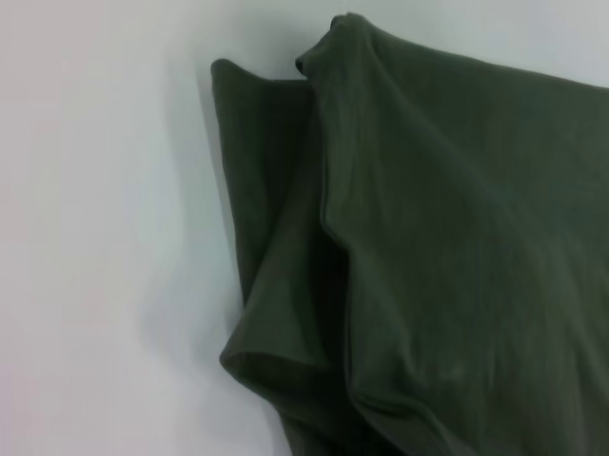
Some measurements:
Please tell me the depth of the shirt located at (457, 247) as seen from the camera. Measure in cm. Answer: 23.0 cm
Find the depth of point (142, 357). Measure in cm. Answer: 19.6 cm
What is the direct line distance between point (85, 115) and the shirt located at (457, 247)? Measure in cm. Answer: 14.9 cm
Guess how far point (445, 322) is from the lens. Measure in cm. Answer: 21.6 cm
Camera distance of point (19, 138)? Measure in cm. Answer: 20.0 cm
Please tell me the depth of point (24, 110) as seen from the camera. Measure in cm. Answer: 20.3 cm
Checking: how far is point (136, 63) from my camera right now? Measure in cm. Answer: 22.7 cm
